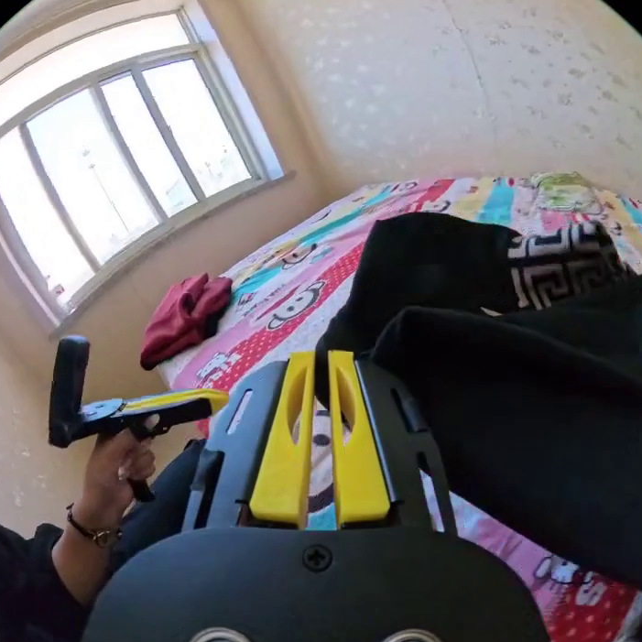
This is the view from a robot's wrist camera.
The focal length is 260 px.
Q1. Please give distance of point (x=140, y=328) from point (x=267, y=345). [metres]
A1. 1.187 m

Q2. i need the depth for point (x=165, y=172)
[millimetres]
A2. 1314 mm

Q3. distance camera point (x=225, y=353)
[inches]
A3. 22.2 in

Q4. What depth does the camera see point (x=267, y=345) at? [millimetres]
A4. 534 mm

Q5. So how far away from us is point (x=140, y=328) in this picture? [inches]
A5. 50.0 in

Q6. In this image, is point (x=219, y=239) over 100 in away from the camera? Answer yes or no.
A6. no

